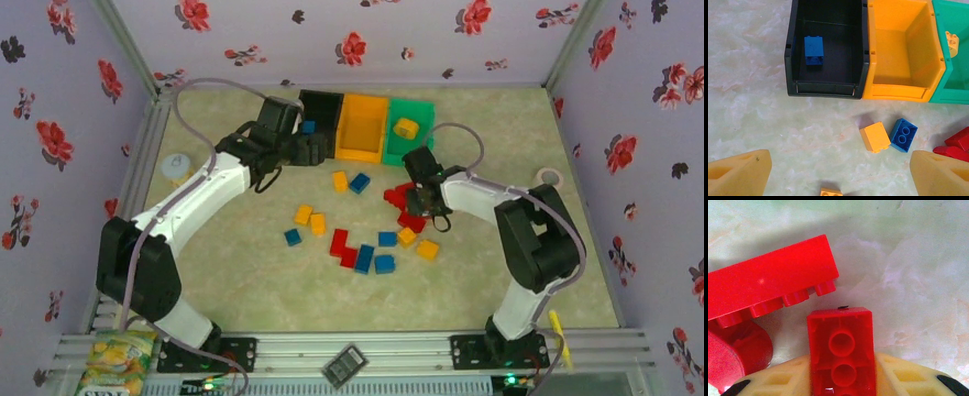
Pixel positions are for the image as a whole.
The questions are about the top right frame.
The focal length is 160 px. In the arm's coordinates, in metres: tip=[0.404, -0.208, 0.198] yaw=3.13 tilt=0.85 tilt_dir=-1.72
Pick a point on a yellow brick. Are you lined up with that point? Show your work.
Yellow brick: at (952, 41)
Where the gripper would land if it went straight down: (824, 150)
Gap right in the picture ≈ 0.240 m
Gap up in the picture ≈ 0.207 m
Picture right, in the arm's axes = (cos(yaw), sin(yaw)) = (cos(3.13), sin(3.13)) = (-1.000, 0.012)
Picture up, in the arm's axes = (-sin(yaw), cos(yaw)) = (-0.012, -1.000)
Move = gap right × picture right + gap up × picture up = 0.240 × (-1.000, 0.012) + 0.207 × (-0.012, -1.000) = (-0.242, -0.204) m
New position = tip + move = (0.404, -0.208) + (-0.242, -0.204) = (0.162, -0.412) m
Length of the move = √((-0.242)² + (-0.204)²) = 0.317 m
Lined up (within 0.02 m)? 0.317 ≥ 0.02, so no
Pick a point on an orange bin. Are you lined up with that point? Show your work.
Orange bin: at (899, 92)
Where the gripper would land if it went straight down: (824, 150)
Gap right in the picture ≈ 0.120 m
Gap up in the picture ≈ 0.095 m
Picture right, in the arm's axes = (cos(yaw), sin(yaw)) = (cos(3.13), sin(3.13)) = (-1.000, 0.012)
Picture up, in the arm's axes = (-sin(yaw), cos(yaw)) = (-0.012, -1.000)
Move = gap right × picture right + gap up × picture up = 0.120 × (-1.000, 0.012) + 0.095 × (-0.012, -1.000) = (-0.121, -0.094) m
New position = tip + move = (0.404, -0.208) + (-0.121, -0.094) = (0.283, -0.302) m
Length of the move = √((-0.121)² + (-0.094)²) = 0.153 m
Lined up (within 0.02 m)? 0.153 ≥ 0.02, so no
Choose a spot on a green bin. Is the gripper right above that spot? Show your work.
Green bin: at (948, 94)
Where the gripper would land if it went straight down: (824, 150)
Gap right in the picture ≈ 0.209 m
Gap up in the picture ≈ 0.096 m
Picture right, in the arm's axes = (cos(yaw), sin(yaw)) = (cos(3.13), sin(3.13)) = (-1.000, 0.012)
Picture up, in the arm's axes = (-sin(yaw), cos(yaw)) = (-0.012, -1.000)
Move = gap right × picture right + gap up × picture up = 0.209 × (-1.000, 0.012) + 0.096 × (-0.012, -1.000) = (-0.210, -0.093) m
New position = tip + move = (0.404, -0.208) + (-0.210, -0.093) = (0.194, -0.301) m
Length of the move = √((-0.210)² + (-0.093)²) = 0.230 m
Lined up (within 0.02 m)? 0.230 ≥ 0.02, so no
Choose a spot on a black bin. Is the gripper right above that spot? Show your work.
Black bin: at (791, 49)
Where the gripper would land if it went straight down: (824, 150)
Gap right in the picture ≈ -0.056 m
Gap up in the picture ≈ 0.132 m
Picture right, in the arm's axes = (cos(yaw), sin(yaw)) = (cos(3.13), sin(3.13)) = (-1.000, 0.012)
Picture up, in the arm's axes = (-sin(yaw), cos(yaw)) = (-0.012, -1.000)
Move = gap right × picture right + gap up × picture up = -0.056 × (-1.000, 0.012) + 0.132 × (-0.012, -1.000) = (0.054, -0.133) m
New position = tip + move = (0.404, -0.208) + (0.054, -0.133) = (0.458, -0.341) m
Length of the move = √(0.054² + (-0.133)²) = 0.144 m
Lined up (within 0.02 m)? 0.144 ≥ 0.02, so no
